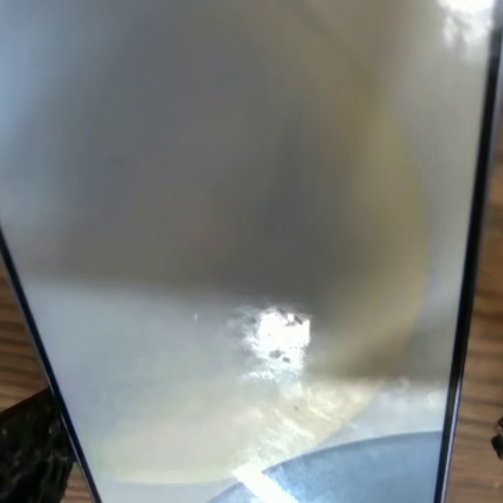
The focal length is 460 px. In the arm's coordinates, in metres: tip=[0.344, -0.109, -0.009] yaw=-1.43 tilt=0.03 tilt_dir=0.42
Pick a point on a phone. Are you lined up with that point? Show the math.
Phone: at (227, 148)
Spot straight below the gripper: (296, 412)
Gap right in the image: about -0.011 m
Gap up in the image: about 0.055 m
Image right, in the arm's axes = (cos(yaw), sin(yaw)) = (cos(-1.43), sin(-1.43)) = (0.140, -0.990)
Image up, in the arm's axes = (-sin(yaw), cos(yaw)) = (0.990, 0.140)
Move = gap right * image right + gap up * image up = -0.011 * (0.140, -0.990) + 0.055 * (0.990, 0.140) = (0.053, 0.019) m
New position = tip + move = (0.344, -0.109) + (0.053, 0.019) = (0.397, -0.090) m
Distance to move = sqrt(0.053^2 + 0.019^2) = 0.056 m
Lined up (within 0.02 m)? 0.056 >= 0.02, so no
